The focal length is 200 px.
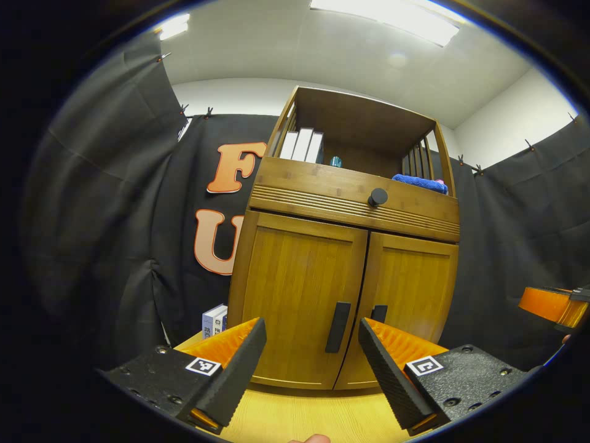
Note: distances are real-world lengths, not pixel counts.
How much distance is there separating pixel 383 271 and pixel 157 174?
3.589 feet

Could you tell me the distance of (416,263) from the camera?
401 mm

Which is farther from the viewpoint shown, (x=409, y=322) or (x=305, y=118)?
(x=305, y=118)

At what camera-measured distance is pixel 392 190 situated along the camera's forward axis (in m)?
0.433

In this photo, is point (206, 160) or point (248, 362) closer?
point (248, 362)

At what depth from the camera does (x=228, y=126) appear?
959 mm

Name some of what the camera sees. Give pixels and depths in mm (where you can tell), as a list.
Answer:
- folded blue towel (420,183): 461 mm
- round black knob (377,197): 388 mm
- pale wooden floor (304,419)
- double-door shoe cabinet (346,246): 405 mm
- small white box (210,319): 486 mm

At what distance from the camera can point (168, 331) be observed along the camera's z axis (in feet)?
2.399

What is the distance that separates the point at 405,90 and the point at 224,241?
2.731 m

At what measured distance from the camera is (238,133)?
0.934 meters

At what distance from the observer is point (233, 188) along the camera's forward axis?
851mm

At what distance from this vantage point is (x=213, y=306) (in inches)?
31.91

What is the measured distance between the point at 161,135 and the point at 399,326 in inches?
53.66

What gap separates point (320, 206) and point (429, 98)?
2.672m

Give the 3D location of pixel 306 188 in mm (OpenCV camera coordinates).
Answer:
(25, -84, 436)

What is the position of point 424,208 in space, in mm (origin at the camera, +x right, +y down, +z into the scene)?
(327, -40, 419)

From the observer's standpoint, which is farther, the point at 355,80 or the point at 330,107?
the point at 355,80

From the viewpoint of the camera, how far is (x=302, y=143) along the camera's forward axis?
54.9 cm
